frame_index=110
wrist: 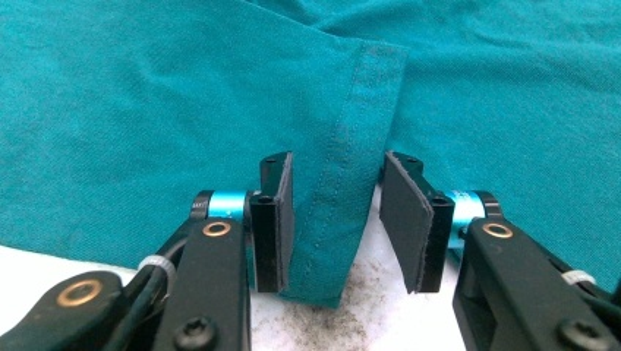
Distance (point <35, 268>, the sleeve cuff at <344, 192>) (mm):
110
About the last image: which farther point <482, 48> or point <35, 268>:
point <482, 48>
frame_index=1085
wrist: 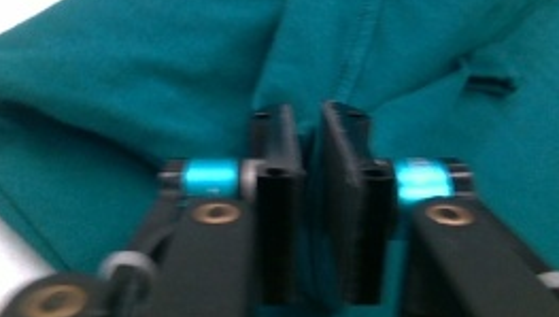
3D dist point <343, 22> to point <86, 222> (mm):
103
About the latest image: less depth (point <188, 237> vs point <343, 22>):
point <188, 237>
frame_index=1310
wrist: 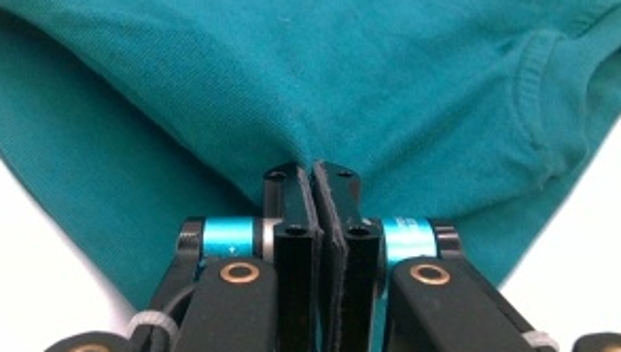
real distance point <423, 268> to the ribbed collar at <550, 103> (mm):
132
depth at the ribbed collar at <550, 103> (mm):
179
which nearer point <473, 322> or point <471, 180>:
point <473, 322>
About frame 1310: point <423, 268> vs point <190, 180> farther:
point <190, 180>
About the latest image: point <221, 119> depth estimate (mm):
109
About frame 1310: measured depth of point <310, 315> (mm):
82
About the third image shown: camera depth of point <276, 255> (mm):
79
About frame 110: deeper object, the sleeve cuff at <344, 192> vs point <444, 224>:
sleeve cuff at <344, 192>
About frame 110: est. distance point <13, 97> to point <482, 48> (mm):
182
